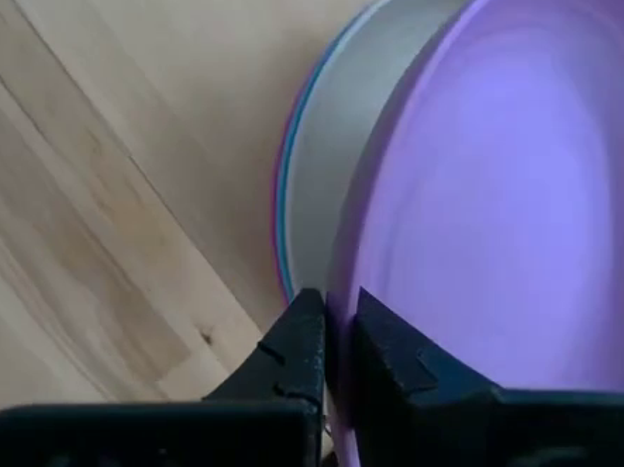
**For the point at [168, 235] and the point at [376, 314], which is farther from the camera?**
The point at [168, 235] sits farther back.

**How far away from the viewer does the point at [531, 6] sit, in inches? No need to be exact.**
Its depth is about 5 inches.

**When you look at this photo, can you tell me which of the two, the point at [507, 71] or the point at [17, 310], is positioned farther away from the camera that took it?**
I think the point at [17, 310].

